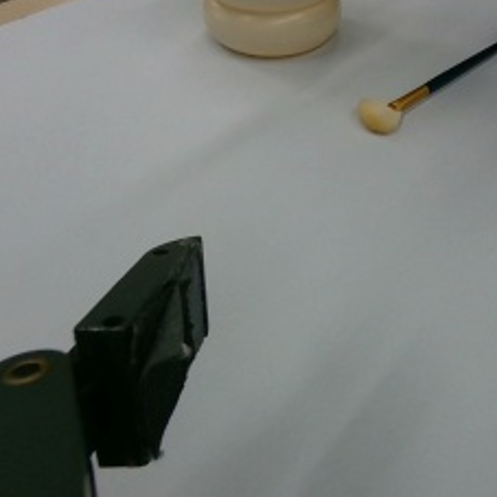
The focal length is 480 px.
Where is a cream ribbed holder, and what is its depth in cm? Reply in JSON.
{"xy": [270, 9], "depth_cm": 31.4}
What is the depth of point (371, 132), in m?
0.291
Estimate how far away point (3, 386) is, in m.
0.062
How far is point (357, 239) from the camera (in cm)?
23.3
